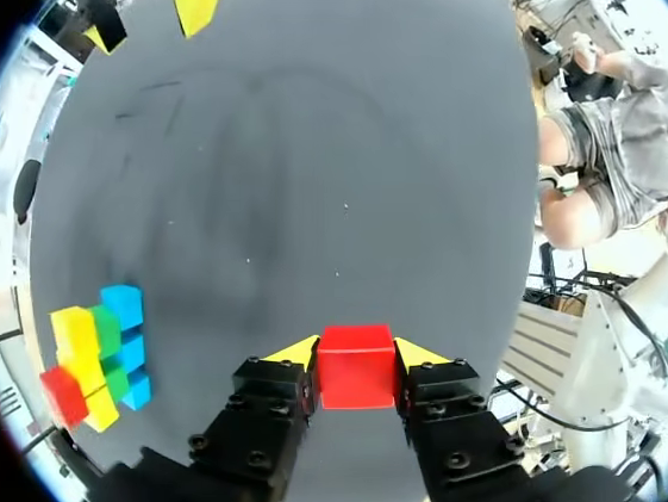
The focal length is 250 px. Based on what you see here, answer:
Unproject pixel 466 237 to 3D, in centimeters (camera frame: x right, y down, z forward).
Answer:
(10.1, -1.0, 17.4)

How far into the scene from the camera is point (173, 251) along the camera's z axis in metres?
0.170

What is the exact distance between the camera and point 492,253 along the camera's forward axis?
6.86 inches

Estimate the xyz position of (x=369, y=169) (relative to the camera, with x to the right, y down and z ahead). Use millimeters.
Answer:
(25, -58, 172)

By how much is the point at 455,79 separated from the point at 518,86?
3.63 inches

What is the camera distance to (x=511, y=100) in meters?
0.174

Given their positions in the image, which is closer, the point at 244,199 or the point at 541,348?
the point at 244,199

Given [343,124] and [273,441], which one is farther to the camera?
[343,124]

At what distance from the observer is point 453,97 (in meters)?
0.173

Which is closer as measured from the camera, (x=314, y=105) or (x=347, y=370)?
(x=347, y=370)

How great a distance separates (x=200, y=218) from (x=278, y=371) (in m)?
0.139

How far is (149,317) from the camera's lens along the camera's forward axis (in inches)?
6.72

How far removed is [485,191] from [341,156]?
0.120 meters

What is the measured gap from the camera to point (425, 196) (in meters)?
0.173

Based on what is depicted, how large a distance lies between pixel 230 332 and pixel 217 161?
0.129 m

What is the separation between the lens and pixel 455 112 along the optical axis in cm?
17.3

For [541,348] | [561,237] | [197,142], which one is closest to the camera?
[197,142]

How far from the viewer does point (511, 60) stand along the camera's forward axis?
17.4 centimetres

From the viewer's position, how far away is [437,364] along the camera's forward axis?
8.0 cm

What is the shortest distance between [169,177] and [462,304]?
25.9 cm

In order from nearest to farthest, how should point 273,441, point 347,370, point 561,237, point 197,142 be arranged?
point 273,441 → point 347,370 → point 197,142 → point 561,237

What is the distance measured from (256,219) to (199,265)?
2.27 inches

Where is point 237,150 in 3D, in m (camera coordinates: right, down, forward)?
(-0.075, -0.075, 0.170)
